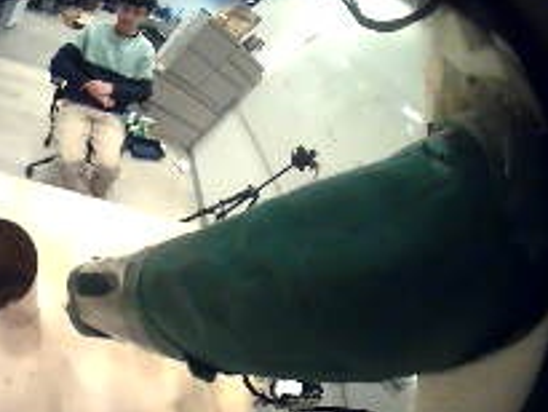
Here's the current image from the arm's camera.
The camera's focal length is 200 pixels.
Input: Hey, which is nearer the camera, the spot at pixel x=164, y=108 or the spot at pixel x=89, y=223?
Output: The spot at pixel x=89, y=223.
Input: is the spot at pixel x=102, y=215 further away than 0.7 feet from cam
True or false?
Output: True.
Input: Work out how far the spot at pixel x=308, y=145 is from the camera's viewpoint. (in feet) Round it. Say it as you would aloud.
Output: Five feet.
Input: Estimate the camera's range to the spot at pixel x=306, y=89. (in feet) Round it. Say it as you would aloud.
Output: Six feet.
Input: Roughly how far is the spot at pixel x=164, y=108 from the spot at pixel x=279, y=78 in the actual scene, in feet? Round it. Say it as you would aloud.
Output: Four feet.
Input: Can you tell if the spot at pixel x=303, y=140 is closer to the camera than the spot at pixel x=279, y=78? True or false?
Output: True.
